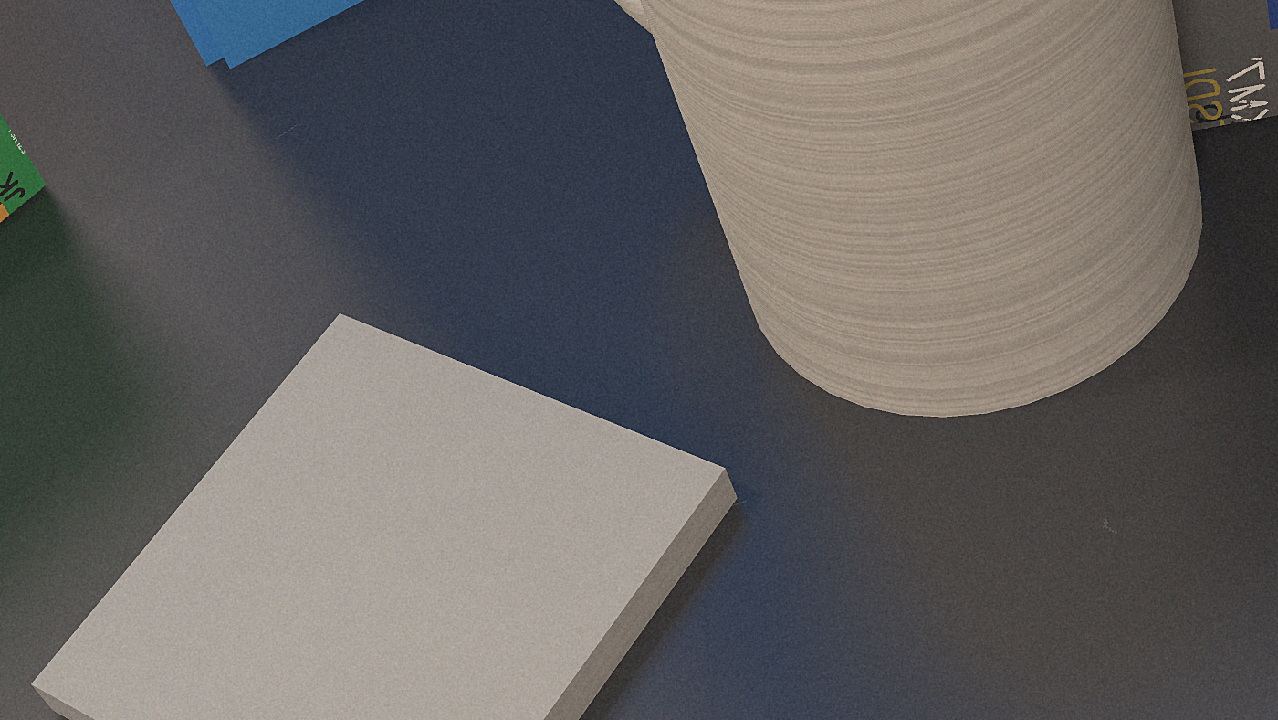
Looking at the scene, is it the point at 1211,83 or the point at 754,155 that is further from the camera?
the point at 1211,83

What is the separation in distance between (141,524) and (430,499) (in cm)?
5.1

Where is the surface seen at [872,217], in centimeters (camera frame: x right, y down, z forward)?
(3.0, -1.9, 33.3)

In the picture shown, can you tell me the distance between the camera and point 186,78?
1.495 feet

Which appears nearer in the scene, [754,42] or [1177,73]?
[754,42]

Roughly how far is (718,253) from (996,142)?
80mm

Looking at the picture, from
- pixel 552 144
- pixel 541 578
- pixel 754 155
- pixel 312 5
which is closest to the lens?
pixel 754 155

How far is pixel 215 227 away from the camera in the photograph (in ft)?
1.408

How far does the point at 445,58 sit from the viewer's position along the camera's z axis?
44.1 cm

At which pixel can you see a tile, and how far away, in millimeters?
[396, 555], 365 millimeters

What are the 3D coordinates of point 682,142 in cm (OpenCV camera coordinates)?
(0.7, -3.5, 41.3)

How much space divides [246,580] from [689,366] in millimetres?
72

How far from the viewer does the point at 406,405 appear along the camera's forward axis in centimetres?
38.3

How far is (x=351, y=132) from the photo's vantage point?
0.435 metres

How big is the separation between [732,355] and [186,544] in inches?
3.35

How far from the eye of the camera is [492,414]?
377mm

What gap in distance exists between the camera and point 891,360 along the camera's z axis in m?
0.356

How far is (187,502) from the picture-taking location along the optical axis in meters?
0.382
